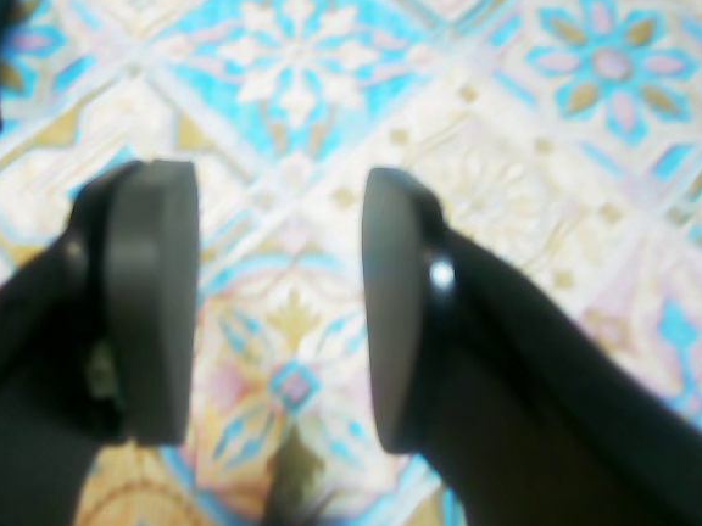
<question>I want the one farther from the camera, pixel (428,375) or pixel (340,269).</question>
<answer>pixel (340,269)</answer>
<question>Depth-wise, which is further back, pixel (5,24) or pixel (211,348)?</question>
<answer>pixel (5,24)</answer>
<question>For this image, determine the depth of pixel (362,312). [cm]</question>
<answer>21.4</answer>
<question>How far off is pixel (180,10) from whoever took this picture (cm)?</question>
<answer>25.2</answer>
